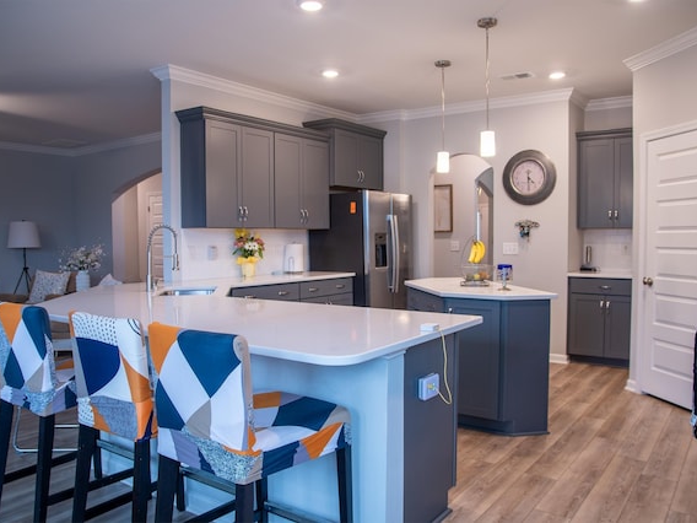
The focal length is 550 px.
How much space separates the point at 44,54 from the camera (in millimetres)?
4103

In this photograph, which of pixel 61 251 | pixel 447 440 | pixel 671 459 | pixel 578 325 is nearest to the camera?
pixel 447 440

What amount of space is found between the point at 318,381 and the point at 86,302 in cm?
155

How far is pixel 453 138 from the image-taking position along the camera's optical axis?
6013 millimetres

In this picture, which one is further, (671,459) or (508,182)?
(508,182)

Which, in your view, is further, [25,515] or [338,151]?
[338,151]

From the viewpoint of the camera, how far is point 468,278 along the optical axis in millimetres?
4012

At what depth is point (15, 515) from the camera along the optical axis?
8.29ft

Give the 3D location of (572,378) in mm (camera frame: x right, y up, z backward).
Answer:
(1995, -1044, -4923)

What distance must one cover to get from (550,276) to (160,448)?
4672mm

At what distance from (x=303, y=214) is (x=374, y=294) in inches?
42.5

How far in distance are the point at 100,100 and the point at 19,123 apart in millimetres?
1737

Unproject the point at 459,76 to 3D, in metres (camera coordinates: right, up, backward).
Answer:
(0.99, 1.64, -4.91)

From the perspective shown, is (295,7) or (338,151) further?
(338,151)

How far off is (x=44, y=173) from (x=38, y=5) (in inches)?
224

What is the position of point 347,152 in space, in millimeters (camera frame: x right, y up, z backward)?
(-7, 1158, -5883)

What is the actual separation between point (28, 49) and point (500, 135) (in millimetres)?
4288

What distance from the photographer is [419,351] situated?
6.94ft

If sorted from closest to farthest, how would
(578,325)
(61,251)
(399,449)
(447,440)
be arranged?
1. (399,449)
2. (447,440)
3. (578,325)
4. (61,251)

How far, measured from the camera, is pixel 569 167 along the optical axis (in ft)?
17.9

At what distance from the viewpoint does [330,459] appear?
83.6 inches

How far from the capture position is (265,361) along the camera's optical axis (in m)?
2.30

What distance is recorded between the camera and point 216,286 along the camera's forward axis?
4265 millimetres
